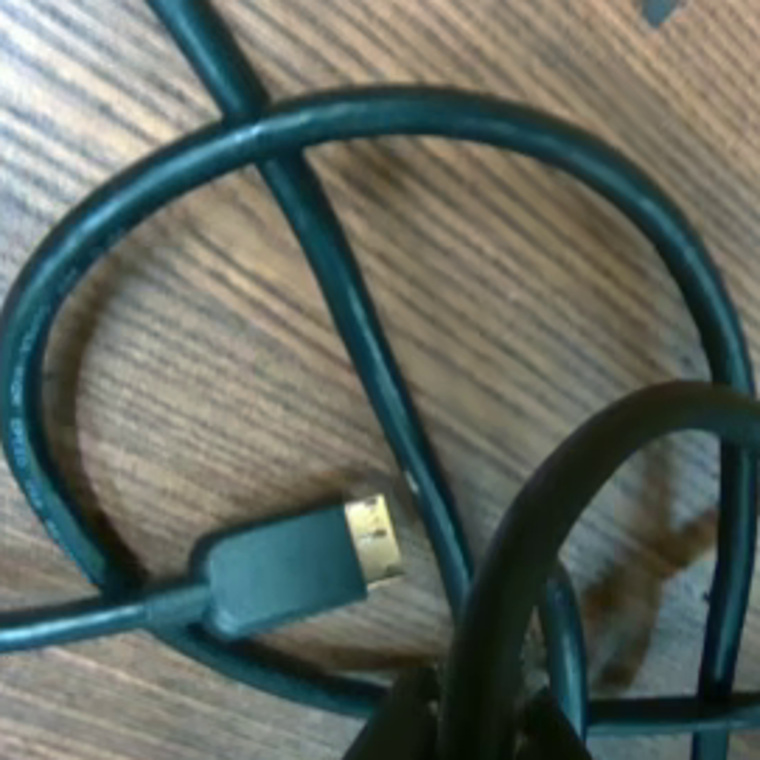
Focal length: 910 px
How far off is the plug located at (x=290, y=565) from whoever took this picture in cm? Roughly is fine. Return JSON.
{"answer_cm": 12}
